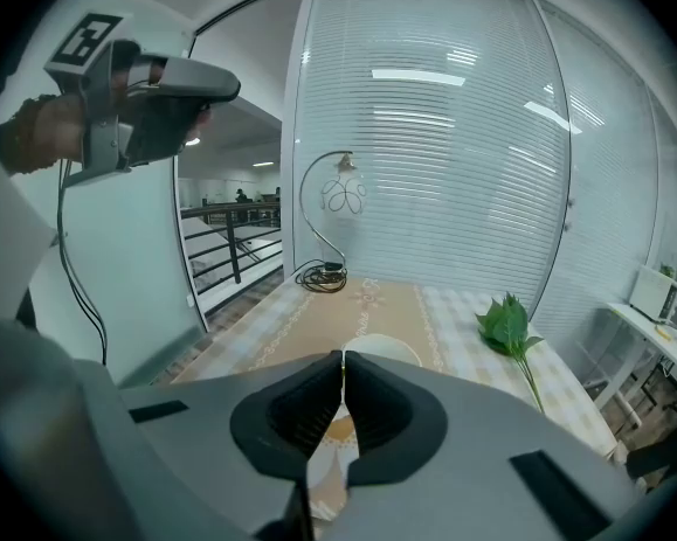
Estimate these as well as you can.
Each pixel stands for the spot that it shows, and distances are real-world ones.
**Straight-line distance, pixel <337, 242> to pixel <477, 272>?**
530 millimeters

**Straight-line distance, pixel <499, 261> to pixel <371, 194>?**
529 millimeters

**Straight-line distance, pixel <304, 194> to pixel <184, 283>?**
1120 millimeters

